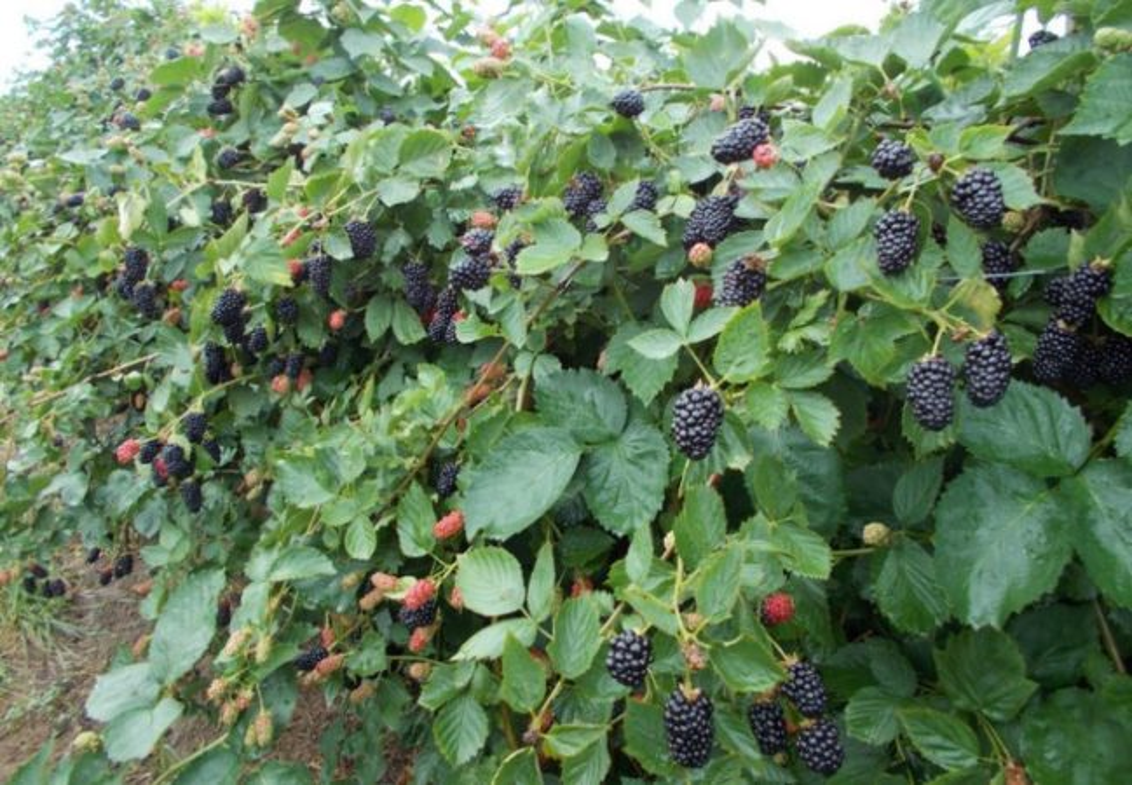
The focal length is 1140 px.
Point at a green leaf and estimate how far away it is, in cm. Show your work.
Location: (998, 543)
Endpoints: (986, 623), (1009, 468)
Span in the image = √((1009 − 986)² + (623 − 468)²) = 157 px
True span ≈ 6.6 cm
Depth = focal length × true span ÷ span in the image = 1140 × 6.6 ÷ 157 = 47.9 cm
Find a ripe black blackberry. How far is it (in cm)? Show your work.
Location: (689, 728)
Endpoints: (679, 688), (693, 768)
Span in the image = √((693 − 679)² + (768 − 688)²) = 81 px
True span ≈ 3.3 cm
Depth = focal length × true span ÷ span in the image = 1140 × 3.3 ÷ 81 = 46.4 cm
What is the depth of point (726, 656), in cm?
46.2
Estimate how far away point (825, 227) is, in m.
0.53
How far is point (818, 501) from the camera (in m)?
0.53
